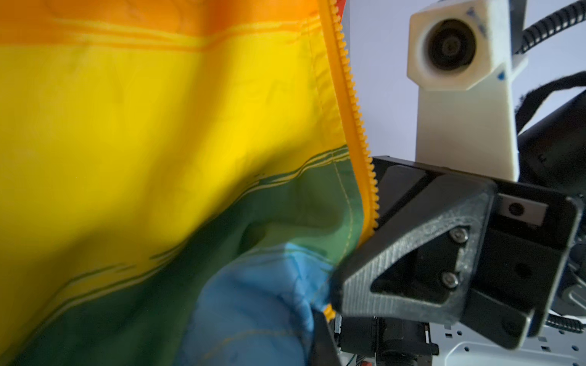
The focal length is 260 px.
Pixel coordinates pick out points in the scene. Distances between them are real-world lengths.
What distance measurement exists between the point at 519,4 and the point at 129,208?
6.27 inches

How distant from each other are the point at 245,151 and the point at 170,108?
27 millimetres

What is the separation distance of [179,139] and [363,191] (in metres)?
0.07

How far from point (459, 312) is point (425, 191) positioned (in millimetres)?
54

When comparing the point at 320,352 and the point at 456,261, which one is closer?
the point at 320,352

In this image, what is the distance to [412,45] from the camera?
105 mm

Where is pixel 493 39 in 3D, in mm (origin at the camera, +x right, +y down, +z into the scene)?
(71, -48, 90)

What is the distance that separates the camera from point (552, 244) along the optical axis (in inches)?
3.93

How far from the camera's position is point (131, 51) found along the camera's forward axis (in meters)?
0.07

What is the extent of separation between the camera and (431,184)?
112mm

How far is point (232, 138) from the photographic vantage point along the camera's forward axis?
88mm

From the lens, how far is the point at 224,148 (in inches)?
3.43

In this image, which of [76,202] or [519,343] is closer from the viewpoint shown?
[76,202]

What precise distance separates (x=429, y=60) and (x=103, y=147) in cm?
11.9

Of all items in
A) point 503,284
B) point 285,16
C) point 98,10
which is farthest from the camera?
point 503,284

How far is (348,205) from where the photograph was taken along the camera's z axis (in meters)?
0.09

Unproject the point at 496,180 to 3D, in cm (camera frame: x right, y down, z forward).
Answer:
(9.1, -0.1, 11.3)

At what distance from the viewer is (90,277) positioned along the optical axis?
7.7cm

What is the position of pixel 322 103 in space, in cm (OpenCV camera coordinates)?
(1.1, -2.8, 9.7)

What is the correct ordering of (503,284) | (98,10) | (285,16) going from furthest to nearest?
1. (503,284)
2. (285,16)
3. (98,10)

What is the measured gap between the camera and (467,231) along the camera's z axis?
0.335ft

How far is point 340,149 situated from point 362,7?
0.68 m

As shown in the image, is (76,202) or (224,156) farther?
(224,156)
